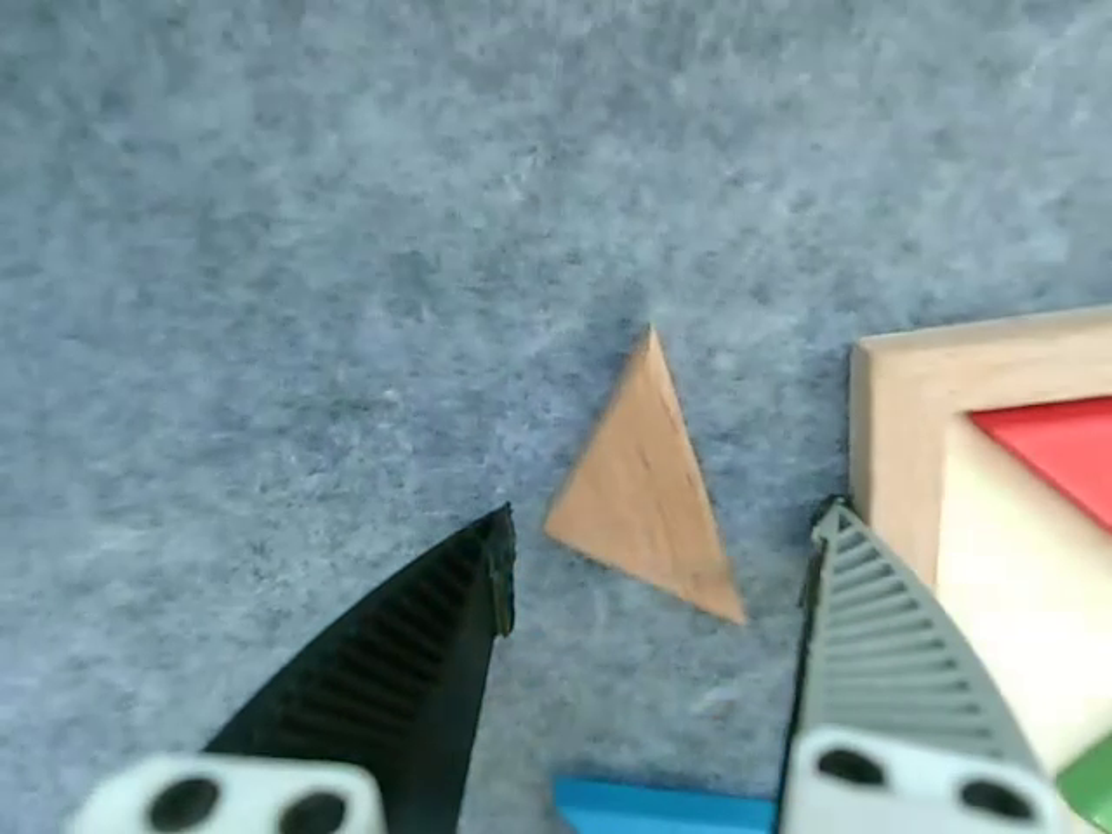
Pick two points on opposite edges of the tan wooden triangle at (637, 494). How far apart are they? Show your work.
Real span ~ 2.4 cm
Opposite edges: (544, 524), (701, 474)
Span in the image = sqrt((701 - 544)**2 + (524 - 474)**2) = 165 px
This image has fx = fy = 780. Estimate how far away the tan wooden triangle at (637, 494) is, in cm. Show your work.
Depth = focal length * real span / span in the image = 780 * 2.4 / 165 = 11.3 cm
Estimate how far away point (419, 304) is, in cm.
11.0
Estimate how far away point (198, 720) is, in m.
0.139
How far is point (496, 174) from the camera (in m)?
0.103
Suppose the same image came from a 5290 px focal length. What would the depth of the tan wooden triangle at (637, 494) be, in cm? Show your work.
Depth = focal length * real span / span in the image = 5290 * 2.4 / 165 = 76.9 cm
